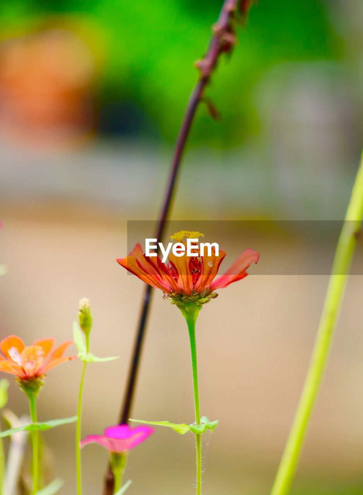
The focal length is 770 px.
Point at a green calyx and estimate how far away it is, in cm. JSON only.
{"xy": [190, 298], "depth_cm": 30.3}
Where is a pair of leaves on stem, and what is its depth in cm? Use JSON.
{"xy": [184, 425], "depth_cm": 29.8}
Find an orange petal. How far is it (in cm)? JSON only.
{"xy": [143, 268], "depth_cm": 28.6}
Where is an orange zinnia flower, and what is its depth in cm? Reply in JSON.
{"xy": [187, 271], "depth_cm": 30.5}
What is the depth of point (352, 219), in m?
0.391
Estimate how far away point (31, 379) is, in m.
0.329
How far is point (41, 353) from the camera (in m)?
0.334
